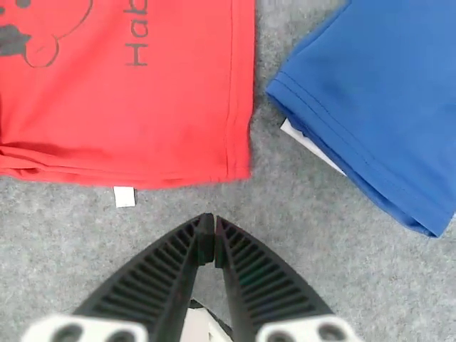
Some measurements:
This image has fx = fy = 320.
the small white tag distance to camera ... 24 centimetres
